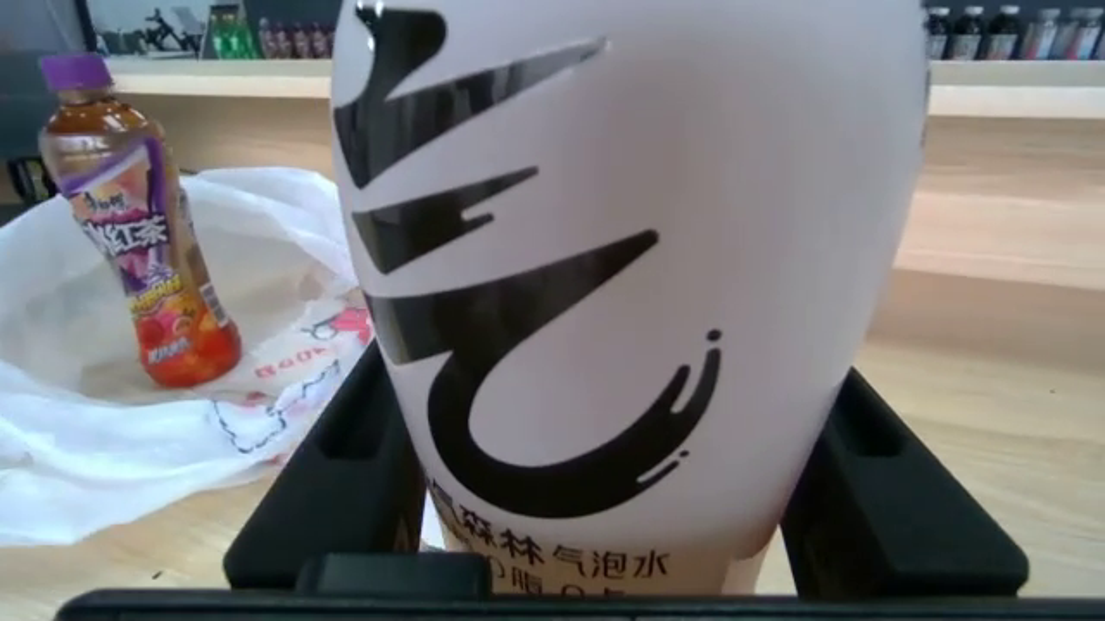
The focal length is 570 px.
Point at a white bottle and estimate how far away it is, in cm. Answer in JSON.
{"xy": [639, 275], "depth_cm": 5.6}
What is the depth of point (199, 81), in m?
0.559
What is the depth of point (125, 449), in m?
0.315
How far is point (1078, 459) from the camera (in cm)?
32.3
